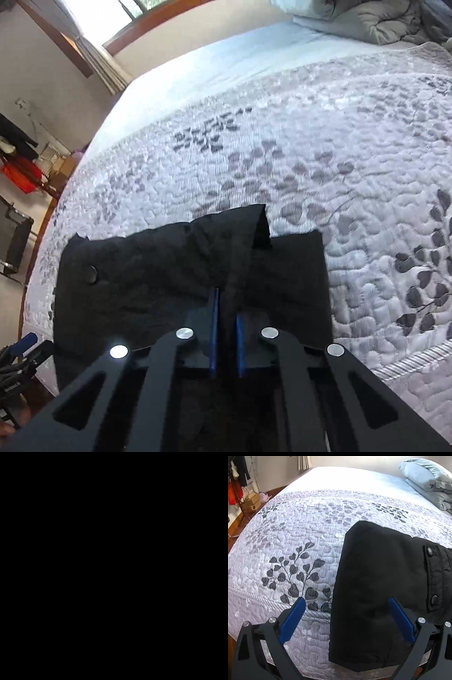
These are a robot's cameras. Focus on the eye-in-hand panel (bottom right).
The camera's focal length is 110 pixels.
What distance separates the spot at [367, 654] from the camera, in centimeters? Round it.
Approximately 9 cm.
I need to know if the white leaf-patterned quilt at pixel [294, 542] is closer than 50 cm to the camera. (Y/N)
Y
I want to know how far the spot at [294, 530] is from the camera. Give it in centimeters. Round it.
About 29 cm.
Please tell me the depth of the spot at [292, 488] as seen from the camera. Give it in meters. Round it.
Looks like 0.55 m.
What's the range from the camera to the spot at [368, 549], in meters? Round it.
Approximately 0.14 m.
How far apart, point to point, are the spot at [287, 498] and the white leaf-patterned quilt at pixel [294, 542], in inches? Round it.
Roughly 16 in in a straight line.
